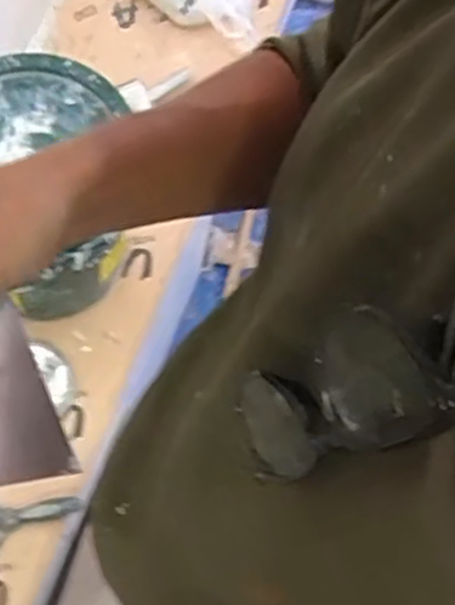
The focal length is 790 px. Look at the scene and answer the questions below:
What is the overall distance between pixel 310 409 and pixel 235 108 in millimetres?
189

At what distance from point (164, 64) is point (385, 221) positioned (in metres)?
1.351

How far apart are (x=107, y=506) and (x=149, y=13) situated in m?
1.294

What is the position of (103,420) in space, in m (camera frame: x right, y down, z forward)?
(-0.206, 0.196, 1.287)

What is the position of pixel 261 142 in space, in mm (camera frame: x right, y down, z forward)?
(16, -84, 436)

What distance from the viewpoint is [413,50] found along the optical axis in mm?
280

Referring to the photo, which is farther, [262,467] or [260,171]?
[260,171]

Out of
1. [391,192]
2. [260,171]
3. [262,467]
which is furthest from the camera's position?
[260,171]

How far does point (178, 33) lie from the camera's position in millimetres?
1570

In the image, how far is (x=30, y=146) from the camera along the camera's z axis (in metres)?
1.079

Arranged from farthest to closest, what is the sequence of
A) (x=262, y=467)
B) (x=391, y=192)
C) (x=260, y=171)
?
(x=260, y=171) > (x=262, y=467) > (x=391, y=192)

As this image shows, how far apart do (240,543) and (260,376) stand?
0.345 ft

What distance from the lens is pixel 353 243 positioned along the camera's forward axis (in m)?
0.294

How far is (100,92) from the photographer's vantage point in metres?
1.122

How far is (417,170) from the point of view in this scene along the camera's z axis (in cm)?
26.9

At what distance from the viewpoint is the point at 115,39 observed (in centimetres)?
157.5

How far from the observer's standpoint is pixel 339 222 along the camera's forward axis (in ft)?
1.017

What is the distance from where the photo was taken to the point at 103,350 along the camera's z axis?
4.207 feet

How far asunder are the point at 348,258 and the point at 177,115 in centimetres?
14.7

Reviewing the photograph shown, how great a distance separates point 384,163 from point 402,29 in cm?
4.8

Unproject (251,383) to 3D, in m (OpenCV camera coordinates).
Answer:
(0.009, 0.034, 0.331)
